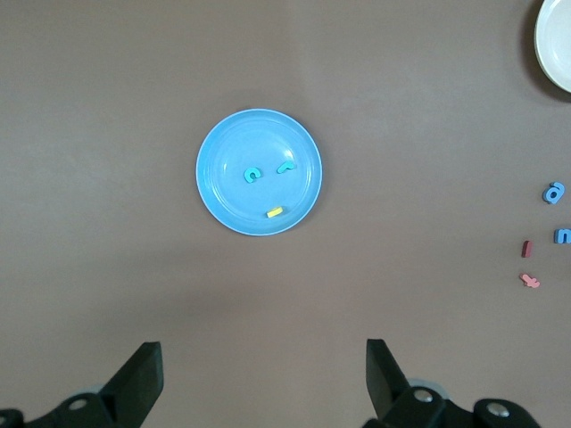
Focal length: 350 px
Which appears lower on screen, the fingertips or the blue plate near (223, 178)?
the fingertips
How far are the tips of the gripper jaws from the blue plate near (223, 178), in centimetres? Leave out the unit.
42.3
